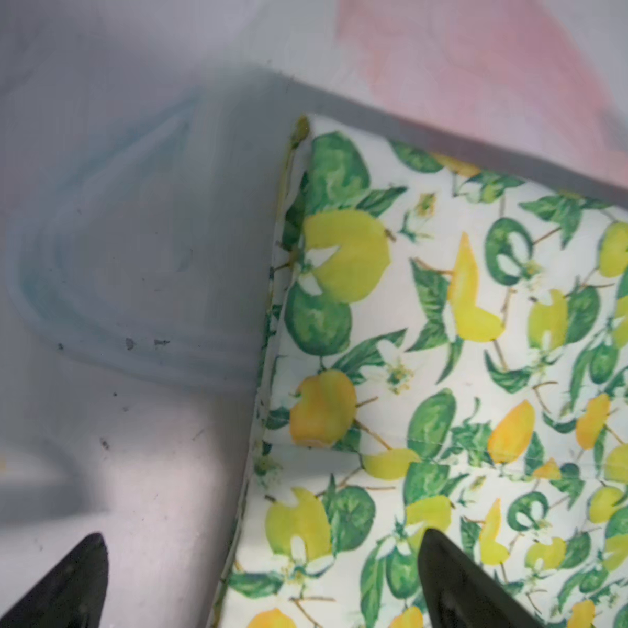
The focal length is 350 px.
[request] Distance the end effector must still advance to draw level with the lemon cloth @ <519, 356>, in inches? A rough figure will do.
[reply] 2 in
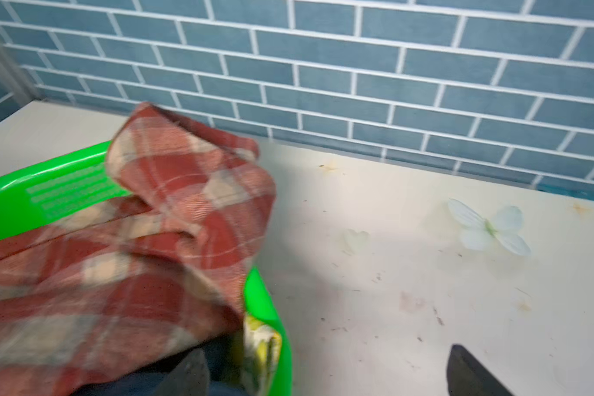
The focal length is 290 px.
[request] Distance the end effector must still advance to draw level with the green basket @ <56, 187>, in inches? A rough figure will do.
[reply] 10 in
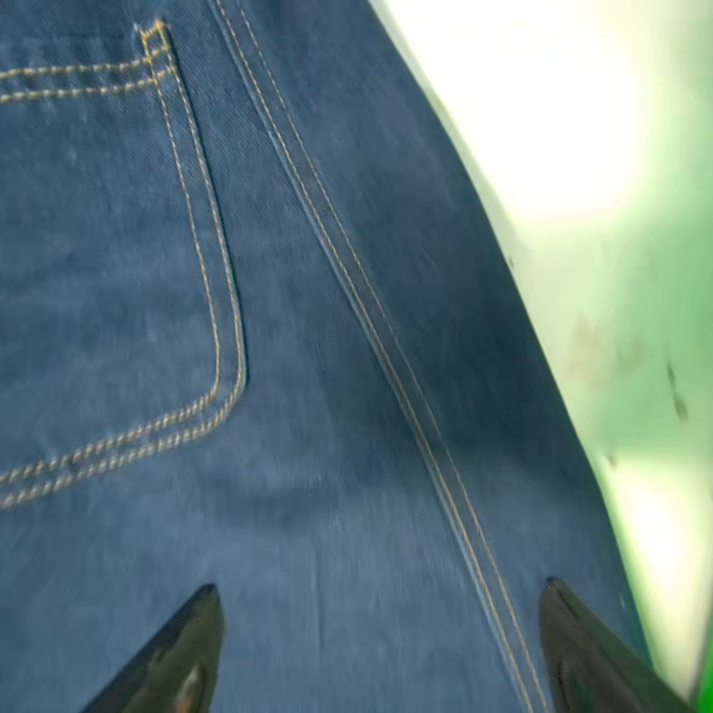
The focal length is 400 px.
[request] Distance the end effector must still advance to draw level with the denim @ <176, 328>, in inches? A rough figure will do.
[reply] 3 in
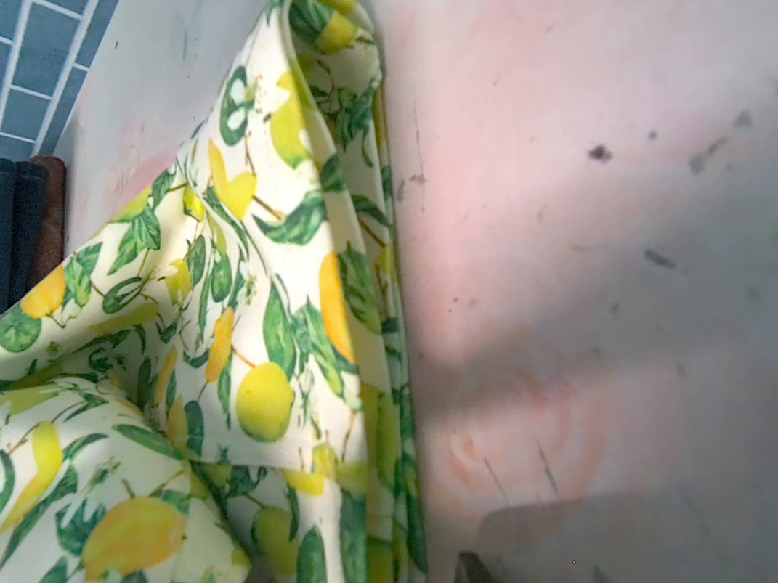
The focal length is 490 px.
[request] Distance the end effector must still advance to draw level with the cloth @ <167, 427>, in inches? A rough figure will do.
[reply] 3 in
